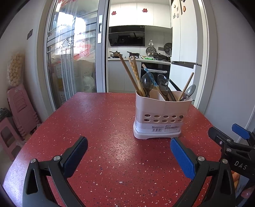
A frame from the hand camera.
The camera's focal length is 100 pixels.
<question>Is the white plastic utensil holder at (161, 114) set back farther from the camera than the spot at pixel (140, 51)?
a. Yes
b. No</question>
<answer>b</answer>
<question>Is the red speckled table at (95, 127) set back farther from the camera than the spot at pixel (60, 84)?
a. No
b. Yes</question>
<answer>a</answer>
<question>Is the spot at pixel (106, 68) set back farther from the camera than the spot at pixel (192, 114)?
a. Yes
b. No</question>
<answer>a</answer>
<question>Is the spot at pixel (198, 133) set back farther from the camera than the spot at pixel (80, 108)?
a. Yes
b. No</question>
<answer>b</answer>
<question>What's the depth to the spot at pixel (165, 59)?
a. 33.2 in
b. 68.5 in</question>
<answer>b</answer>
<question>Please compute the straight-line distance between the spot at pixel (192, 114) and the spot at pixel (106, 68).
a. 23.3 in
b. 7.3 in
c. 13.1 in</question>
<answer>a</answer>
